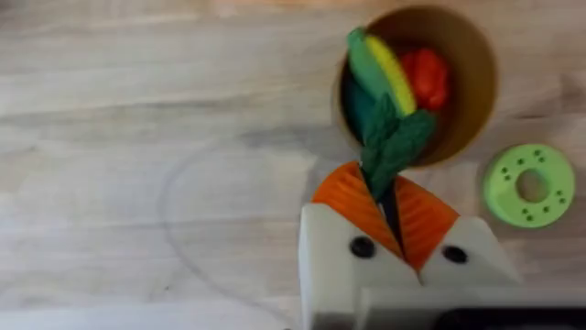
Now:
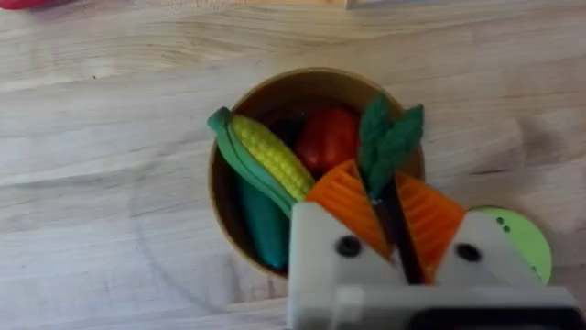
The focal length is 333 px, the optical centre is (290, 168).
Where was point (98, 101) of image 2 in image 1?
[217, 38]
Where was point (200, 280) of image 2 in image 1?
[292, 188]
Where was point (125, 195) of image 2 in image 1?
[235, 116]
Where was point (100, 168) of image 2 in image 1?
[215, 93]
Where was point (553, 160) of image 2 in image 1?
[584, 110]
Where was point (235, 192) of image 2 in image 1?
[349, 104]
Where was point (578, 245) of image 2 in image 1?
out of view
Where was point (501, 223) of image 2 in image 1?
[540, 153]
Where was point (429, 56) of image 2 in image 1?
[491, 20]
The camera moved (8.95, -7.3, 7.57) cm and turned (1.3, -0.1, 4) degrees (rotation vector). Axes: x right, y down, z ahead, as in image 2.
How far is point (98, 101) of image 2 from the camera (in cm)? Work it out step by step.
Match in image 1: (217, 38)
Lens distortion: small
Corrected for the turn = (217, 38) rotated by (-1.3, 0.1, -4) degrees = (210, 52)
Shift in x = 210 - 98 = 112 px
Pixels from centre = 210 - 290 = -80 px
Depth = (focal length · move right - pixels from centre · move ahead) / shift = (333 · 8.95 - (-80) · 7.57) / 112 = (2980.35 - (-605.6)) / 112 = 3585.95 / 112 = 32.0 cm
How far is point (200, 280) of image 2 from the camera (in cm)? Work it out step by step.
Match in image 1: (292, 188)
Lens distortion: small
Corrected for the turn = (292, 188) rotated by (-1.3, 0.1, -4) degrees = (294, 195)
Shift in x = 294 - 200 = 94 px
Pixels from centre = 294 - 290 = 4 px
Depth = (focal length · move right - pixels from centre · move ahead) / shift = (333 · 8.95 - 4 · 7.57) / 94 = (2980.35 - 30.28) / 94 = 2950.07 / 94 = 31.4 cm
